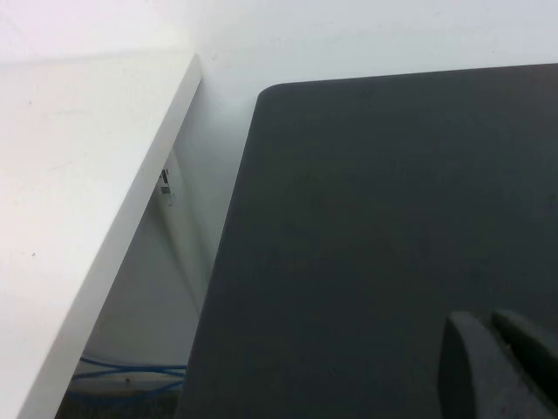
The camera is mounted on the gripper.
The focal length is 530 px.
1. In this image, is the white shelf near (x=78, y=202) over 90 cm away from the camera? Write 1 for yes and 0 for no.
0
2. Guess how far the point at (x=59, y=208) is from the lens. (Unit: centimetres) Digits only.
42.3
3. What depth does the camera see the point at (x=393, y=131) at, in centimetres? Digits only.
53.8
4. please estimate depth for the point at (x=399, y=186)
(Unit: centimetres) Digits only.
47.3
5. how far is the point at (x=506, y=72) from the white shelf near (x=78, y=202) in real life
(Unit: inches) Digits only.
18.7
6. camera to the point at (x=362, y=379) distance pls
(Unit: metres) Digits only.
0.322
